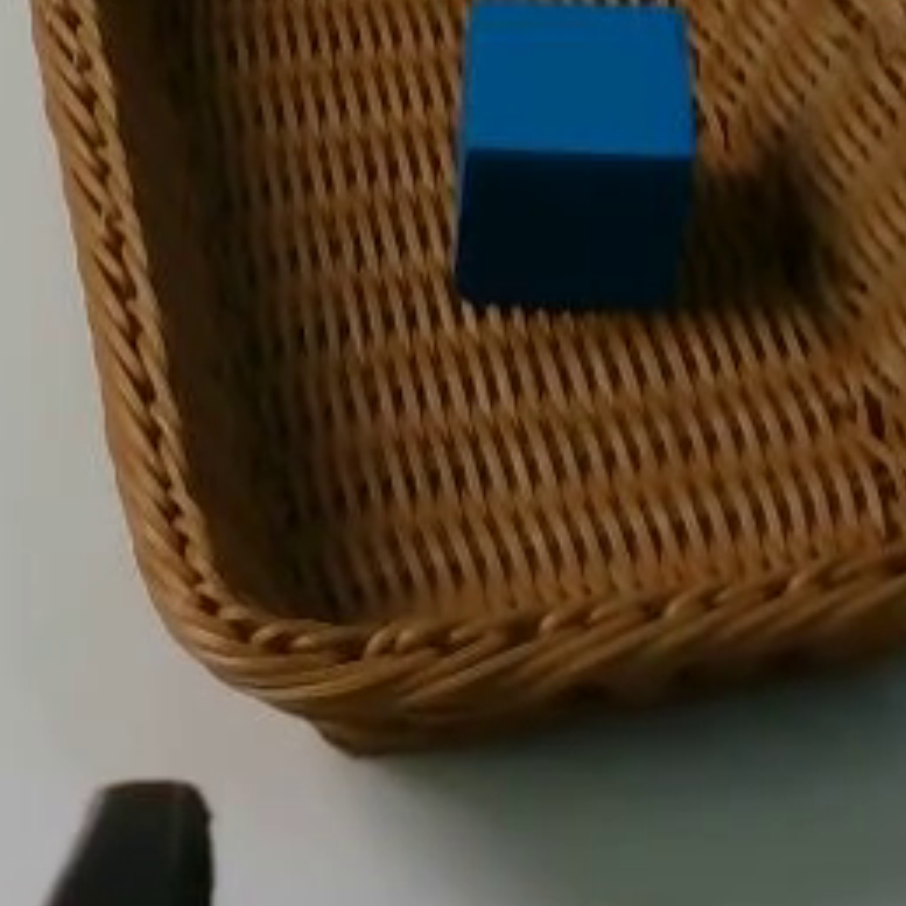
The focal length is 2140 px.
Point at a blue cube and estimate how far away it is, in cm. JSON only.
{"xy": [575, 155], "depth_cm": 46.4}
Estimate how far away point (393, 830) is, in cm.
43.2
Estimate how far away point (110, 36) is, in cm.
51.5
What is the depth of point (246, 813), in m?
0.44
